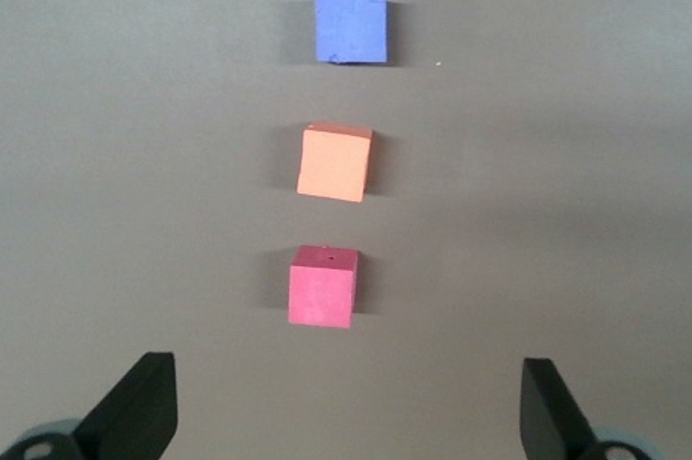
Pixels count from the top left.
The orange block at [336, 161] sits 15 in from the gripper's fingertips.
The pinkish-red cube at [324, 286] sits 16 in from the gripper's fingertips.
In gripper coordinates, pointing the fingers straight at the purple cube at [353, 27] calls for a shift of 1 in to the left and 6 in up.
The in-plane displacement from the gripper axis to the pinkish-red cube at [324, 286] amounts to 2 in to the left and 3 in down.
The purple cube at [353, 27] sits 16 in from the gripper's fingertips.
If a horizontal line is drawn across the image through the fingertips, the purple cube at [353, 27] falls above it.
